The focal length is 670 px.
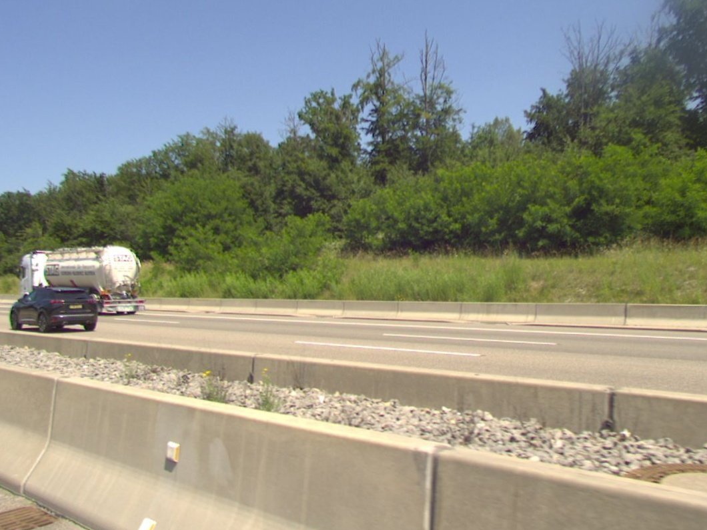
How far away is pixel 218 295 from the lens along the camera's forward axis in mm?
46864

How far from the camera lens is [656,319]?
22333mm

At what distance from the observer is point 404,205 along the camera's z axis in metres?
46.1

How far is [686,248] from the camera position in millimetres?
35024

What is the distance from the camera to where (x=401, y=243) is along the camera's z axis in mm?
46616

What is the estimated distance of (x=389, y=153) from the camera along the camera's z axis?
78443mm

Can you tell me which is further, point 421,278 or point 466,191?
point 466,191

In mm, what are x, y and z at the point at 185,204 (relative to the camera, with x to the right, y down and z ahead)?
(-17892, -6299, 71761)

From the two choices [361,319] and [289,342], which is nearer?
[289,342]

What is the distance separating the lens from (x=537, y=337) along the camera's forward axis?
1959 centimetres

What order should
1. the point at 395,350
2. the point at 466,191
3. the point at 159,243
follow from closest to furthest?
the point at 395,350
the point at 466,191
the point at 159,243

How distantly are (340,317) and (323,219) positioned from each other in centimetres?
2133

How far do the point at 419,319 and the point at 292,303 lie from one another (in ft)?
42.6

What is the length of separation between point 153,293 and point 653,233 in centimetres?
2814

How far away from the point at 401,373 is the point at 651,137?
38128 mm

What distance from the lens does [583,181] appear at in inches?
1776

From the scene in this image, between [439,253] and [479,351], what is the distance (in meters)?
29.6

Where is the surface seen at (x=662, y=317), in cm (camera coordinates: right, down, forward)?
(1051, 173, 2225)

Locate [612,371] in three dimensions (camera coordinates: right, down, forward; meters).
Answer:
(4.51, 1.80, 11.41)

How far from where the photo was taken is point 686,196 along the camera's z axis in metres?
35.8

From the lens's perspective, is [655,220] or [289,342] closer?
[289,342]

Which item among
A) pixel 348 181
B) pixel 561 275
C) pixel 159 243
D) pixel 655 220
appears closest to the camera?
pixel 561 275

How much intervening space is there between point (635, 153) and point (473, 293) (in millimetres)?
16974
